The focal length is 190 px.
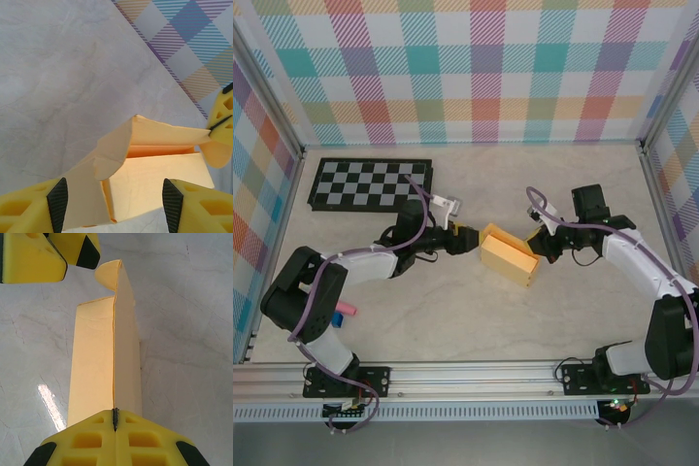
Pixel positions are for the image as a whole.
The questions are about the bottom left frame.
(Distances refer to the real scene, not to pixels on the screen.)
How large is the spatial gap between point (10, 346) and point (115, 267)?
0.254m

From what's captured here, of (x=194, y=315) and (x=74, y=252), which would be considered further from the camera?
(x=194, y=315)

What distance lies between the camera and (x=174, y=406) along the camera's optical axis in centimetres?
21.7

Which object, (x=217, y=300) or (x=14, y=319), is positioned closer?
(x=217, y=300)

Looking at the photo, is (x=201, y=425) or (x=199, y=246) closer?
(x=201, y=425)

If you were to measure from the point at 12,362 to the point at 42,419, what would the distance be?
10.8cm

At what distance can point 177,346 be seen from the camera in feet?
0.791

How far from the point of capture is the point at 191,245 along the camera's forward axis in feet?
0.958

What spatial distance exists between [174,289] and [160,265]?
51 millimetres

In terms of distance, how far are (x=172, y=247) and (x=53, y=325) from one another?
224 millimetres

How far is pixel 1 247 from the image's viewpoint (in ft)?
0.361

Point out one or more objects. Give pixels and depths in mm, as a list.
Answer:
- paper box (105, 359): 141 mm

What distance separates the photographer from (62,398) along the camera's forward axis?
253 millimetres

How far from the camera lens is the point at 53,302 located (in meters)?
0.320

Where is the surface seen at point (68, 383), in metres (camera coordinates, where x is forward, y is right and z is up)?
(0.259, -0.066, -0.046)

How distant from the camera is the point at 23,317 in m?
0.325

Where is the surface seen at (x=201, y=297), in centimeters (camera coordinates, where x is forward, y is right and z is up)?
(25.7, 11.4, 7.0)

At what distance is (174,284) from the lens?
27.4cm
